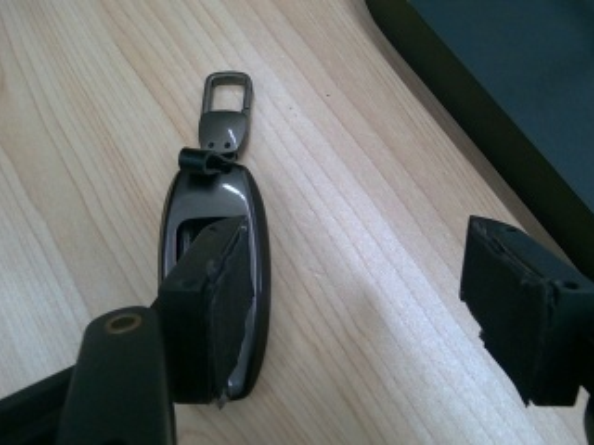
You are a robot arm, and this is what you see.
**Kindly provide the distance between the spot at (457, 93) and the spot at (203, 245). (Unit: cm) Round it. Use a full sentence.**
As the crow flies, the spot at (457, 93) to the spot at (203, 245) is 14cm.

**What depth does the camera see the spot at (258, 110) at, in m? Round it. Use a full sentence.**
The range from the camera to the spot at (258, 110) is 0.19m.

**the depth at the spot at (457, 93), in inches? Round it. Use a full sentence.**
The distance between the lens and the spot at (457, 93) is 7in.

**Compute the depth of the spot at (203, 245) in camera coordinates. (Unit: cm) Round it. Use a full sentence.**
In this image, the depth of the spot at (203, 245) is roughly 9cm.

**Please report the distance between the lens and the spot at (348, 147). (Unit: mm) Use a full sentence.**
Looking through the camera, the spot at (348, 147) is about 180mm away.

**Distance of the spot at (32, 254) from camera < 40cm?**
yep

